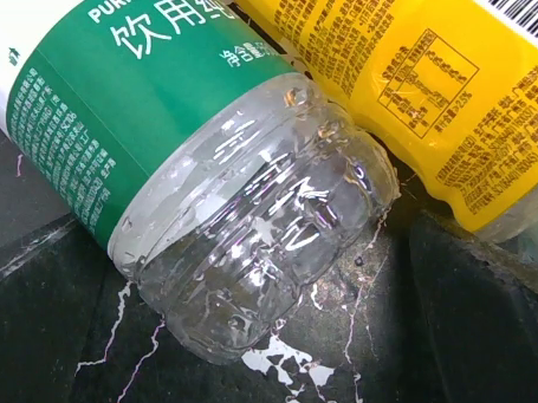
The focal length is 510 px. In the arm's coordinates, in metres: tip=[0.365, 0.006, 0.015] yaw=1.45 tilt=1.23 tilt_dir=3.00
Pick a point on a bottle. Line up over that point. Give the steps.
Bottle: pixel (221, 179)
Where the gripper would land: (255, 225)
Offset right in the image ≈ -0.007 m
Offset up in the image ≈ -0.005 m, ignoring height (the point only appears above the landing spot because of the viewpoint)
Image right, in the arm's axes = (cos(yaw), sin(yaw)) = (cos(1.45), sin(1.45)) = (0.121, 0.993)
Image up, in the arm's axes = (-sin(yaw), cos(yaw)) = (-0.993, 0.121)
Move = offset right * image right + offset up * image up = -0.007 * (0.121, 0.993) + (-0.005) * (-0.993, 0.121) = (0.004, -0.008) m
Goal = tip + move = (0.365, 0.006) + (0.004, -0.008) = (0.369, -0.002) m
Distance to move = sqrt(0.004^2 + (-0.008)^2) = 0.009 m
Lined up before moving (within 0.02 m)? 0.009 < 0.02, so yes
